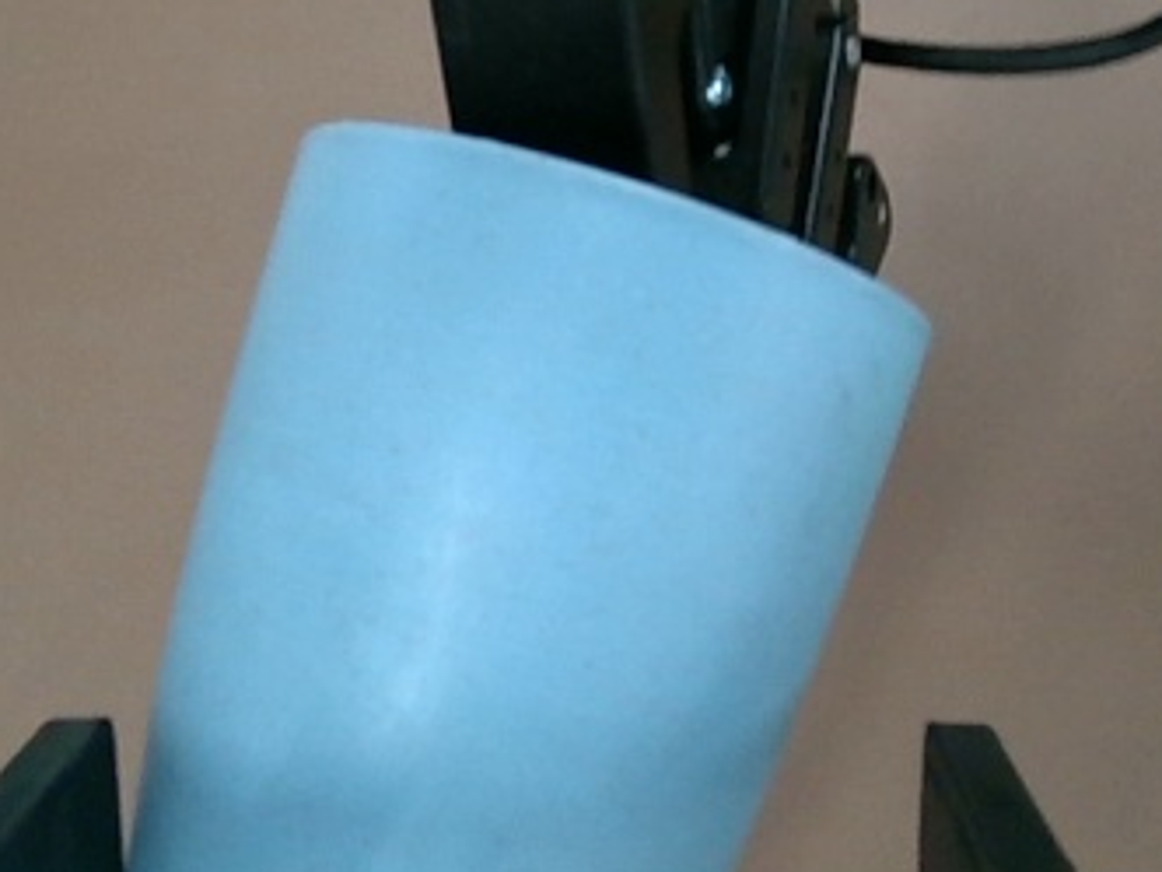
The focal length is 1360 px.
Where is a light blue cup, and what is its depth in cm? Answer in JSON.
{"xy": [561, 432], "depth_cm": 12.4}
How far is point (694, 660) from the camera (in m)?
0.130
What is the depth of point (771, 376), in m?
0.128
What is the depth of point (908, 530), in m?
0.545
